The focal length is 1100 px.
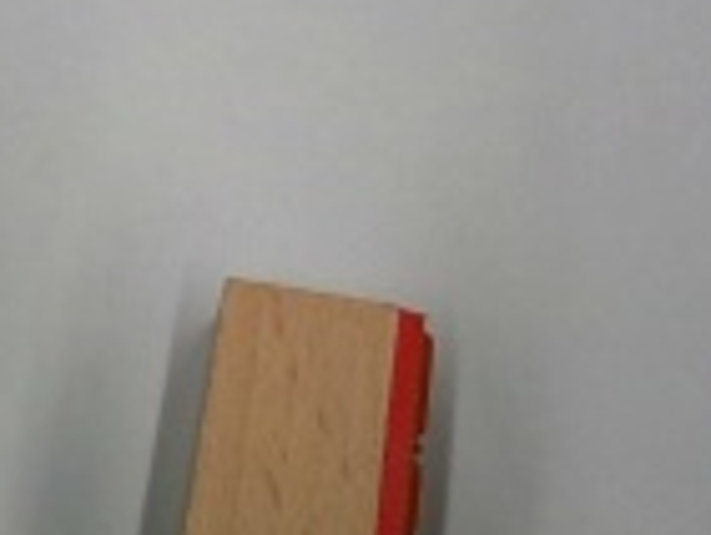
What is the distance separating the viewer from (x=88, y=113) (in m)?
0.141

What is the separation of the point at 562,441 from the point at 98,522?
0.057 metres

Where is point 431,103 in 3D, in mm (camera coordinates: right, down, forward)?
(10, -22, 152)

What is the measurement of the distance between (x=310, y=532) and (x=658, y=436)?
0.050 m

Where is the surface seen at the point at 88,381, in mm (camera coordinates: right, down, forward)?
(-32, 14, 128)

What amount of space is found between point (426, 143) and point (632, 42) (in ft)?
0.119

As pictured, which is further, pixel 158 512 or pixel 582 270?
pixel 582 270

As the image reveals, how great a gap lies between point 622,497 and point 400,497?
0.034 metres

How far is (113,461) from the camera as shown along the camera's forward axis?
12.5cm

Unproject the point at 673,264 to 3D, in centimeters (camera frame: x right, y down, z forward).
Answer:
(4.1, 0.0, 15.0)

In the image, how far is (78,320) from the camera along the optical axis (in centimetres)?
13.1

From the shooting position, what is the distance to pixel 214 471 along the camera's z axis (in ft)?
0.370

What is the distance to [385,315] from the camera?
0.123 m

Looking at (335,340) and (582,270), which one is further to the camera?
(582,270)

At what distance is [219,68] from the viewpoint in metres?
0.148

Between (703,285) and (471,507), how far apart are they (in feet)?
0.147

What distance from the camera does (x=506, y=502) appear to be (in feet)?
0.436

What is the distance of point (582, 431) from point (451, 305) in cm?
2.2

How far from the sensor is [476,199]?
14.7cm

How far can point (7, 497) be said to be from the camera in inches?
4.78
